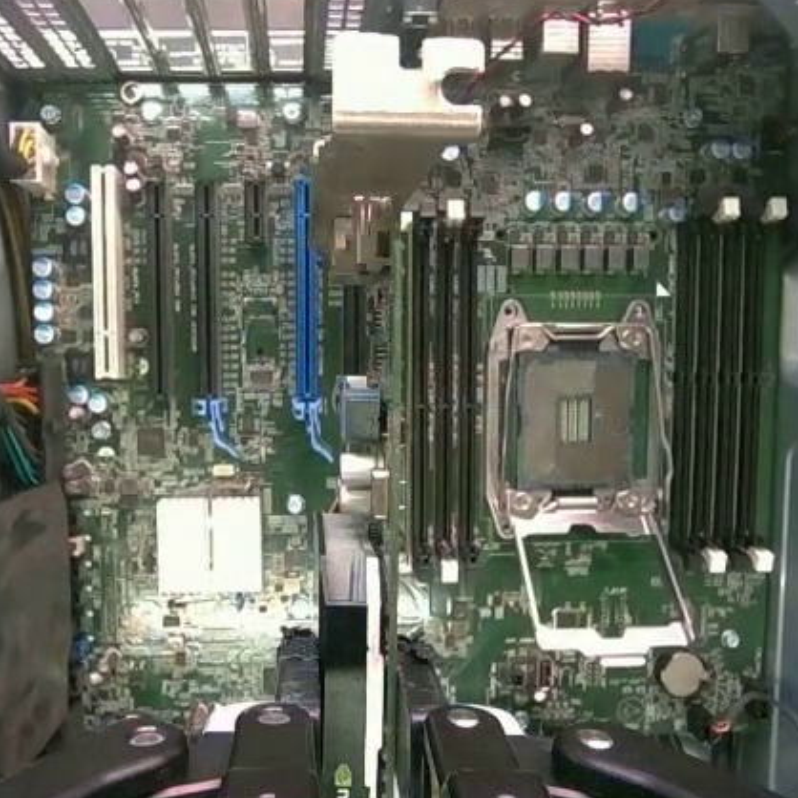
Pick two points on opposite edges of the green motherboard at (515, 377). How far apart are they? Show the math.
True size ≈ 30.5 cm
Endpoints: (67, 377), (774, 377)
Size in pixels = 774 - 67 = 707 px
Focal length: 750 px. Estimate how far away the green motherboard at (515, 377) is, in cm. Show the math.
Depth = focal length * true size / size in pixels = 750 * 30.5 / 707 = 32.4 cm
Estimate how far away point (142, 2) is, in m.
0.248
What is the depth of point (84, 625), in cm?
32.8
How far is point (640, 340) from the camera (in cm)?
31.9
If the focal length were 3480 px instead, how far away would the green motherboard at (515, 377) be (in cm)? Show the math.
Depth = focal length * true size / size in pixels = 3480 * 30.5 / 707 = 150.1 cm
